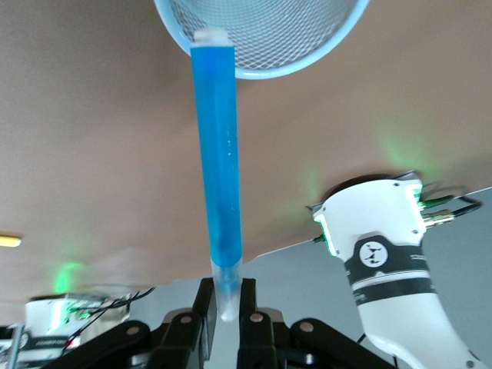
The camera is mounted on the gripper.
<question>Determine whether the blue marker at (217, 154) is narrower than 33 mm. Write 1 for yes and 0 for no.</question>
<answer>1</answer>
